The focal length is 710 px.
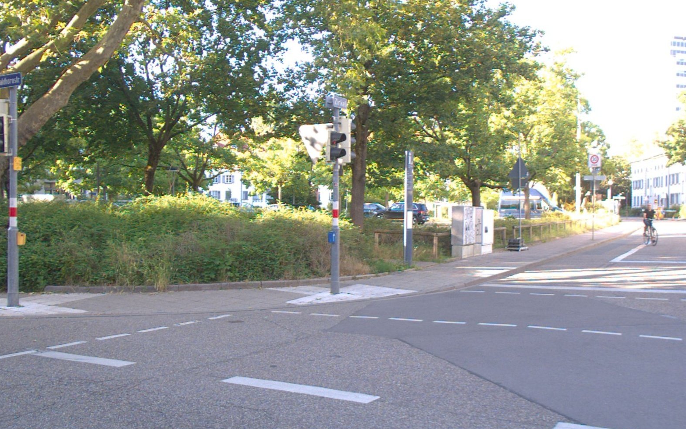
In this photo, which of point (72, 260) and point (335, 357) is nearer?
point (335, 357)

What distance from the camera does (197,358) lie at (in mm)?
7517

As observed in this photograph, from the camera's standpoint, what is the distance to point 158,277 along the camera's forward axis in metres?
12.9

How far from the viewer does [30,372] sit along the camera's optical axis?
6.82 metres

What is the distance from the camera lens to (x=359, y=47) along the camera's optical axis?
16201 mm

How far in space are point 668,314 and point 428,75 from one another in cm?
1435

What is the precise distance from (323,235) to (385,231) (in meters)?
5.71

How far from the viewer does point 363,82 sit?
19.5 meters

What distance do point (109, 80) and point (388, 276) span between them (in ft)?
45.8

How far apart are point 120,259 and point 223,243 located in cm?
197

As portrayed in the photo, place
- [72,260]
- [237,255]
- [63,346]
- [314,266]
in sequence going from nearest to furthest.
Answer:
[63,346]
[72,260]
[237,255]
[314,266]

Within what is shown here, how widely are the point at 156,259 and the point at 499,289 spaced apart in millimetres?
6681

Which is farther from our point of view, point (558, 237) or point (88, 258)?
point (558, 237)

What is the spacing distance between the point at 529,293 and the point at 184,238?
6637 millimetres

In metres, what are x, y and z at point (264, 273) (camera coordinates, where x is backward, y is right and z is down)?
(-13.80, -1.53, 1.09)

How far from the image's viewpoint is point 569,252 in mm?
24842

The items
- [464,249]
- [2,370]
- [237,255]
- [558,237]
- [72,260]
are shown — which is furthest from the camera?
[558,237]

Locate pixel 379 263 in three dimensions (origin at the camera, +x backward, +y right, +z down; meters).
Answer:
(-17.13, 0.88, 1.13)

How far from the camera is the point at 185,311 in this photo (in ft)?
36.5

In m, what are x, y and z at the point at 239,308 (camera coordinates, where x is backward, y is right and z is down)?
(-11.58, -1.70, 1.45)

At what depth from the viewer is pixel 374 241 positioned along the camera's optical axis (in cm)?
2169

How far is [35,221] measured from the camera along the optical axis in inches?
529
